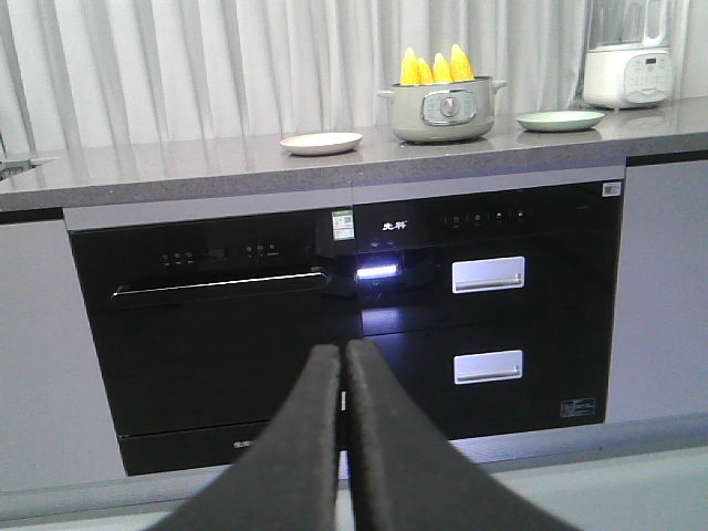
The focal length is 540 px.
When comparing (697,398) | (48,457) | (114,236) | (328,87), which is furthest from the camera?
(328,87)

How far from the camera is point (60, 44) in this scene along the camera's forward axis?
5.225 feet

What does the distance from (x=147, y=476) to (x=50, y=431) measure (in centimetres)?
24.4

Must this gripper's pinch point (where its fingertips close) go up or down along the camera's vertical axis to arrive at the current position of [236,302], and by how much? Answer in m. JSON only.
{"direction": "down", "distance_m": 0.096}

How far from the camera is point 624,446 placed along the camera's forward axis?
1465 millimetres

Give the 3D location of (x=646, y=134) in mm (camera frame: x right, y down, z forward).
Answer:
(640, -230, 1155)

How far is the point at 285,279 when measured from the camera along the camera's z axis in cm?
116.0

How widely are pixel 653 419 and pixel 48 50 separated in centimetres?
194.0

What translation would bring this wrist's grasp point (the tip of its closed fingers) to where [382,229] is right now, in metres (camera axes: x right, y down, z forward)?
(0.090, -0.062, 1.050)

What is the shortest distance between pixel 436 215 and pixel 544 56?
0.823 m

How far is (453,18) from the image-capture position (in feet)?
5.363

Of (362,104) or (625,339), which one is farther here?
(362,104)

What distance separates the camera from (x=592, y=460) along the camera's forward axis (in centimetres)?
145.7

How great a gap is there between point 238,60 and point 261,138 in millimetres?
264

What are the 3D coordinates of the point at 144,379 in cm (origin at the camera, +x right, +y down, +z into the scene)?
(-43.5, 30.2, 123.0)

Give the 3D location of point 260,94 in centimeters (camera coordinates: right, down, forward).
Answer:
(-24.1, -45.4, 166.5)

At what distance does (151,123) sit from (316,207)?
2.653 ft

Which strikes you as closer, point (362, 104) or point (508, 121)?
point (508, 121)

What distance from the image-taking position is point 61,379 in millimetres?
1215

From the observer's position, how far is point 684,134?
3.725 feet

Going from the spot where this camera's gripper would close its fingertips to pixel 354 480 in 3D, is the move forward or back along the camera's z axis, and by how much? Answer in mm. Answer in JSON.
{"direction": "back", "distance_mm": 18}

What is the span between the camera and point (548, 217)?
119.0 cm

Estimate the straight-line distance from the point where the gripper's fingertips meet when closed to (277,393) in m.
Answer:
1.206

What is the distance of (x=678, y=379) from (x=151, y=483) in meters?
1.321

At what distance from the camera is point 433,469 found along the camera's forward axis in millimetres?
71

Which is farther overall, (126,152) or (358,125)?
(358,125)

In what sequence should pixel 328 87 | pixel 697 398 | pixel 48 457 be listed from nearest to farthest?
pixel 48 457 < pixel 697 398 < pixel 328 87
